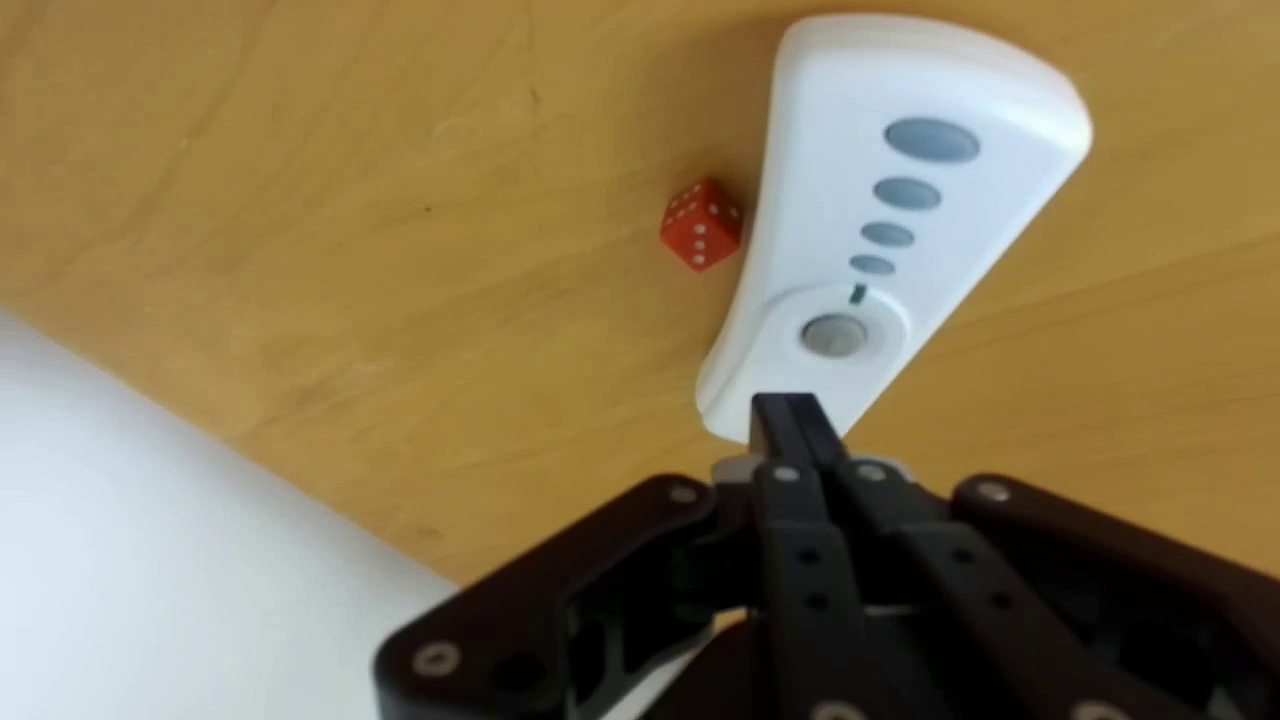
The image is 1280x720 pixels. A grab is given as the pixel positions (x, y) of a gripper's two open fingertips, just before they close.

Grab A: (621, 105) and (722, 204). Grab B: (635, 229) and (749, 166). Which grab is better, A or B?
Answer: B

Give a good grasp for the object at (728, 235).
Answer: [[651, 168], [752, 259]]

